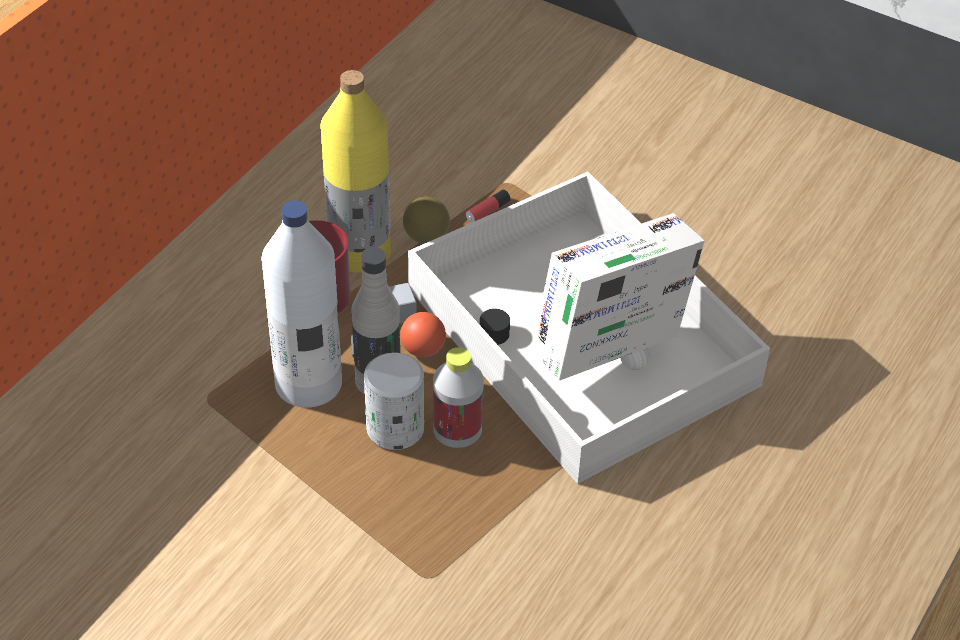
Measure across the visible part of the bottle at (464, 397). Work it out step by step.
Real size ≈ 6.1 cm
Endpoints: (433, 397), (482, 397)
Size in pixels = 482 − 433 = 49 px
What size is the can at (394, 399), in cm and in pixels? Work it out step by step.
Real size ≈ 12.5 cm
Endpoints: (394, 353), (394, 449)
Size in pixels = 449 − 353 = 96 px
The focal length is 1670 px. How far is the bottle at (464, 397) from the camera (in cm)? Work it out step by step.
Depth = focal length × real size ÷ size in pixels = 1670 × 6.1 ÷ 49 = 207.9 cm
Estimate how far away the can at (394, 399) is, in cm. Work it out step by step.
Depth = focal length × real size ÷ size in pixels = 1670 × 12.5 ÷ 96 = 217.4 cm
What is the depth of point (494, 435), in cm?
214.3
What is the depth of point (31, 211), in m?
2.182
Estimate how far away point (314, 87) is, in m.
2.687
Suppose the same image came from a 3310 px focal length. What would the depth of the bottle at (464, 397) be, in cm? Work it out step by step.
Depth = focal length × real size ÷ size in pixels = 3310 × 6.1 ÷ 49 = 412.1 cm
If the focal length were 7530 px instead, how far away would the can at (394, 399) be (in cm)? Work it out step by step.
Depth = focal length × real size ÷ size in pixels = 7530 × 12.5 ÷ 96 = 980.5 cm
